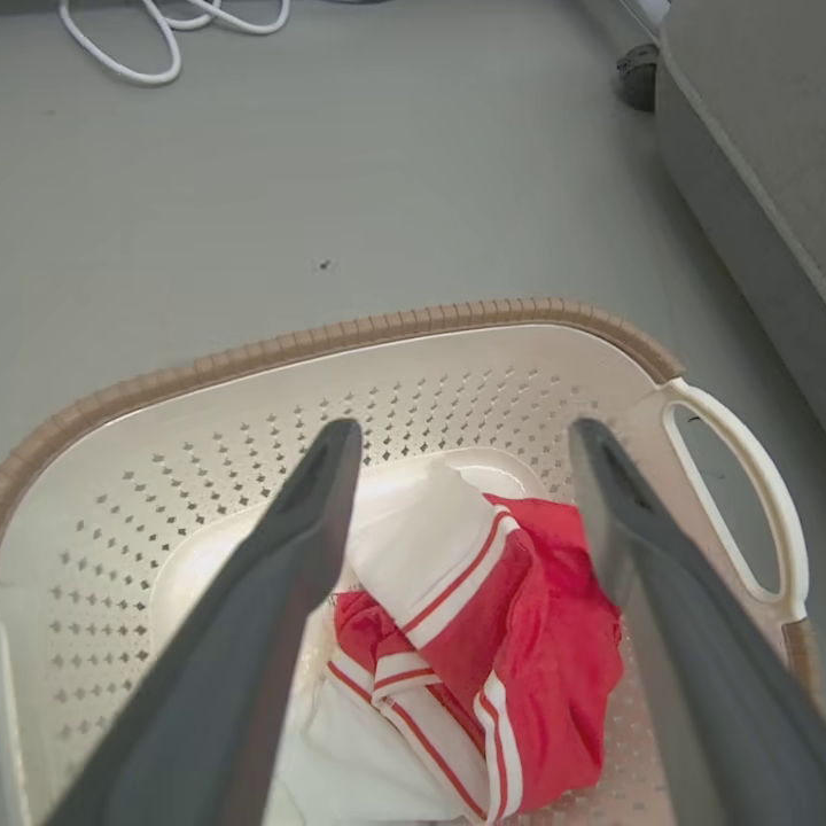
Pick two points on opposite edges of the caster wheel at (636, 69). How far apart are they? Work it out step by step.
True size ≈ 6.1 cm
Edges: (633, 108), (639, 46)
Size in pixels = √((639 − 633)² + (108 − 46)²) = 62 px
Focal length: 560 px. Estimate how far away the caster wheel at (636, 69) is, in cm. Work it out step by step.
Depth = focal length × true size / size in pixels = 560 × 6.1 / 62 = 55.1 cm
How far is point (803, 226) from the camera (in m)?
0.366
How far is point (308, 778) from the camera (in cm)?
26.8
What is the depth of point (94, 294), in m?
0.372
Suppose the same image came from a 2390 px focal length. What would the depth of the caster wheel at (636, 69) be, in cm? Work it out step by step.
Depth = focal length × true size / size in pixels = 2390 × 6.1 / 62 = 235.1 cm
